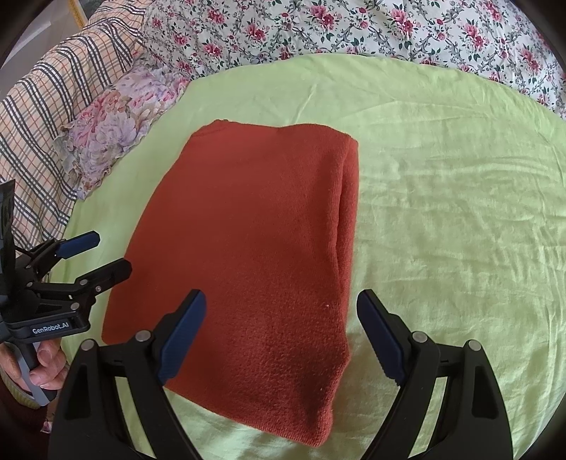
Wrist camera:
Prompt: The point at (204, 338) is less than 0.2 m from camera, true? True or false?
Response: True

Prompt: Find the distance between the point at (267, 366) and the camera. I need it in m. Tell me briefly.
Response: About 0.119 m.

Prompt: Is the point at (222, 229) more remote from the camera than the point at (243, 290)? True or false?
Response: True

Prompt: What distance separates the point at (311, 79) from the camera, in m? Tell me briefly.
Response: 0.305 m.

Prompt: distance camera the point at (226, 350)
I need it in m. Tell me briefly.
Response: Depth: 0.129 m.

